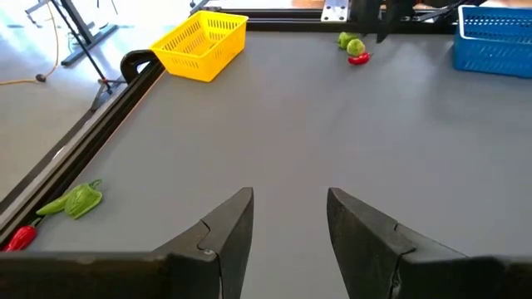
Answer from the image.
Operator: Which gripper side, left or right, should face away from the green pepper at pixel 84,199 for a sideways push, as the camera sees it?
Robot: right
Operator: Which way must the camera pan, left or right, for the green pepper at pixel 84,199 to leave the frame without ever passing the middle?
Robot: right
